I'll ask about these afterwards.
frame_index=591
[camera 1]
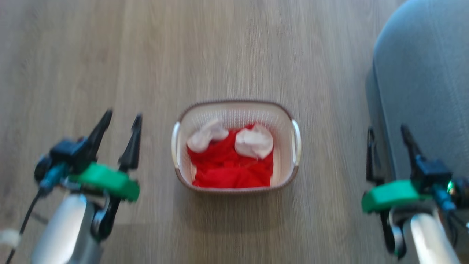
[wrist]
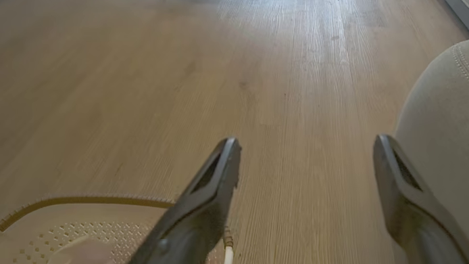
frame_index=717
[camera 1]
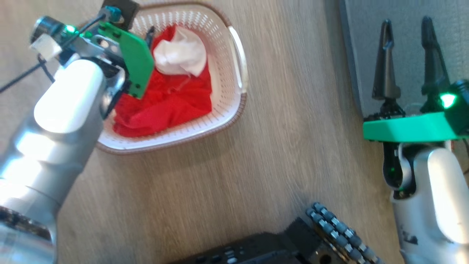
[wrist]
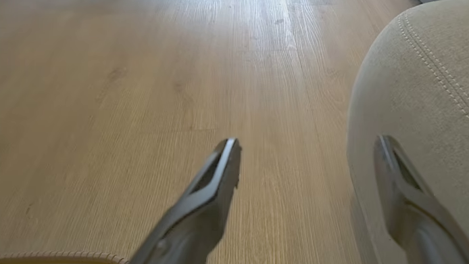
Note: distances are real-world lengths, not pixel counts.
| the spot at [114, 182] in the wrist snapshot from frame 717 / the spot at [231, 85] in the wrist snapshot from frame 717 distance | 13 in |
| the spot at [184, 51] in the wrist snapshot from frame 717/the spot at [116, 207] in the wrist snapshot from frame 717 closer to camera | The spot at [116, 207] in the wrist snapshot from frame 717 |
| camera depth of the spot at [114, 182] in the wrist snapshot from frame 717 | 26 in |
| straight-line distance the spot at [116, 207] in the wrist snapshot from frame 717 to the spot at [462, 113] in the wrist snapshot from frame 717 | 22 in |
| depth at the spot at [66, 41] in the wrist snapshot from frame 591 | 45 in |
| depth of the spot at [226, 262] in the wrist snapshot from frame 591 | 16 in |
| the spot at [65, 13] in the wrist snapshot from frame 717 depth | 46 in |
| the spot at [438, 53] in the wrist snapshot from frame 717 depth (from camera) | 10 in |
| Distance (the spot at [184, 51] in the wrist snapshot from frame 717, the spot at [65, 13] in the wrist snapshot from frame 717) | 20 in |
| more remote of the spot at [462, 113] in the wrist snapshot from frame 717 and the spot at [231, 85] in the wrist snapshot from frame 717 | The spot at [231, 85] in the wrist snapshot from frame 717 |
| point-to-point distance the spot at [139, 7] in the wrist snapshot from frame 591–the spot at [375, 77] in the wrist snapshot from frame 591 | 36 in |
